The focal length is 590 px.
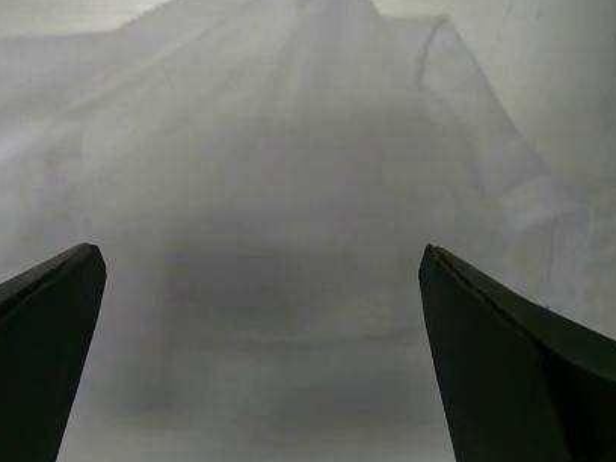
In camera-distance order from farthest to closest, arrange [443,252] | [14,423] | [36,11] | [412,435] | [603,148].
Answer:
[412,435] > [603,148] > [36,11] > [443,252] > [14,423]

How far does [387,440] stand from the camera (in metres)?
0.23

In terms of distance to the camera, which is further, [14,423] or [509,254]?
[509,254]

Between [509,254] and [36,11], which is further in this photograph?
[509,254]

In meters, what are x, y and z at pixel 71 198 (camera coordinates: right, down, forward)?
(-0.084, -0.011, 0.206)

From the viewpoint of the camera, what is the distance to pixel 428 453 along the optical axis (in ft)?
0.77

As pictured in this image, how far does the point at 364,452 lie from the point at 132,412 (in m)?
0.09

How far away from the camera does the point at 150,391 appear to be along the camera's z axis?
223mm

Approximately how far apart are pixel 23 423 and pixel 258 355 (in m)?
0.12

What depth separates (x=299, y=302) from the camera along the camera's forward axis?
219 mm

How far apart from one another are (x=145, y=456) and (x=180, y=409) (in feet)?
0.08

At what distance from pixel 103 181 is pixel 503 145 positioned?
0.466 feet

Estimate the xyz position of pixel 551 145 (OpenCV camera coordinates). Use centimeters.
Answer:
(8.7, -3.0, 21.1)

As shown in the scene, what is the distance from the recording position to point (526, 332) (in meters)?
0.09

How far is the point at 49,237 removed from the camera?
0.21 m

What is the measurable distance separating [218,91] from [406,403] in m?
0.14

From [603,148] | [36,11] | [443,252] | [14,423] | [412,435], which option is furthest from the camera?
[412,435]

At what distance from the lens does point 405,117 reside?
206 mm

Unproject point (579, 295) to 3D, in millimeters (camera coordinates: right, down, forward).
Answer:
(100, 24, 224)

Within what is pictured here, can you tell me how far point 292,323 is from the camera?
0.722 feet

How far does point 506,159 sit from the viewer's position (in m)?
0.21

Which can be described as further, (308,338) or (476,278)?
(308,338)
